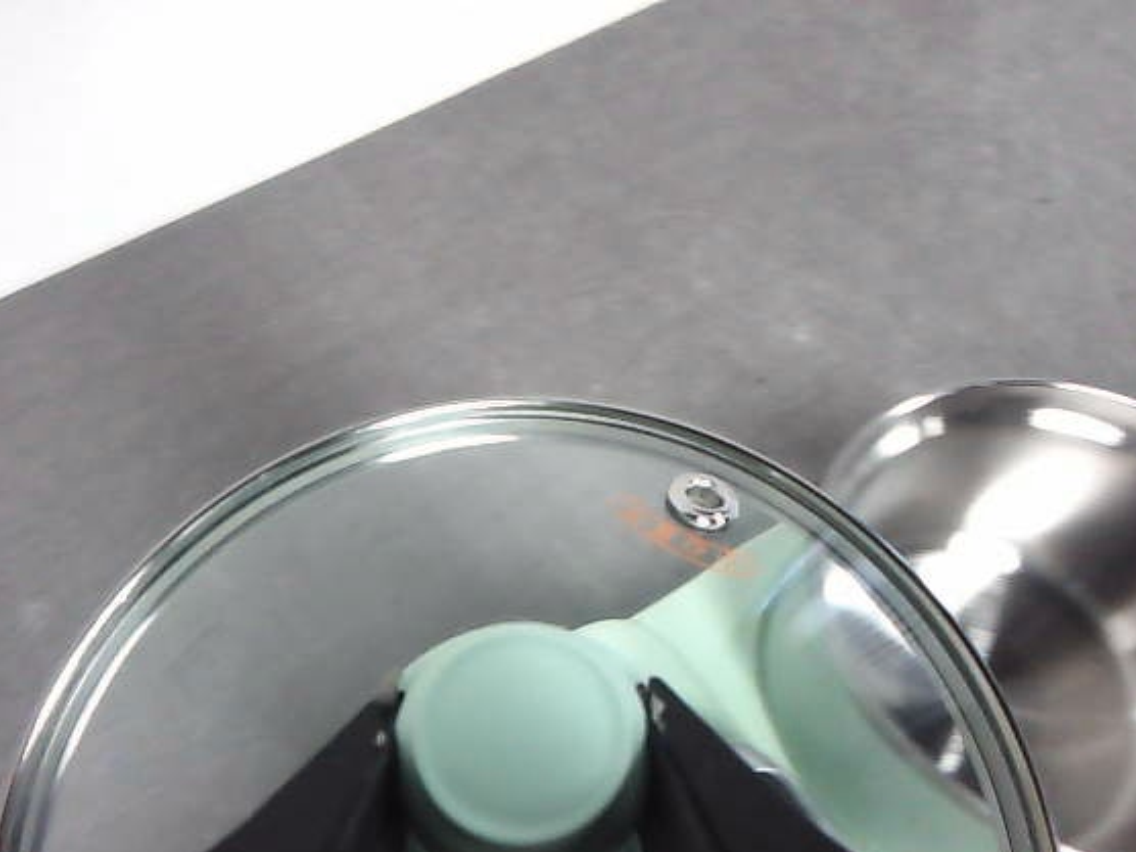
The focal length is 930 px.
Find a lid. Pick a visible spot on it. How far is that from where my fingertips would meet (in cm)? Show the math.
Where the fingertips would meet: pixel (529, 714), depth ≈ 12.3 cm
Lid: pixel (477, 556), depth ≈ 16.7 cm
Ahead = object depth − fingertip depth = 16.7 − 12.3 = 4.4 cm
Right of the fingertips ≈ -0.9 cm
Down from the fingertips ≈ -1.8 cm
Straight-line distance = √(ahead² + right² + down²) = √(4.4² + (-0.9)² + (-1.8)²) = 4.8 cm
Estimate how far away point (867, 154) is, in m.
0.572
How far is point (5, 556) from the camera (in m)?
0.445
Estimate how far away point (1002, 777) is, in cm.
14.7
